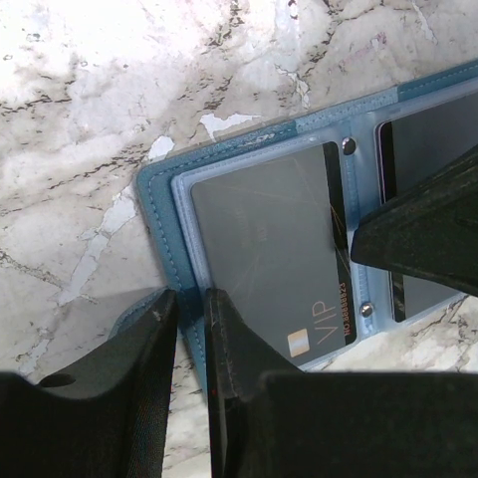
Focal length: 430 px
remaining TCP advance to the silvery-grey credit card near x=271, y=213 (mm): 26
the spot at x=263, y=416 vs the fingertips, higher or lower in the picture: lower
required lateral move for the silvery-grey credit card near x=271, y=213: right
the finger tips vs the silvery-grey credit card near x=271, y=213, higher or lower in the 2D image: lower
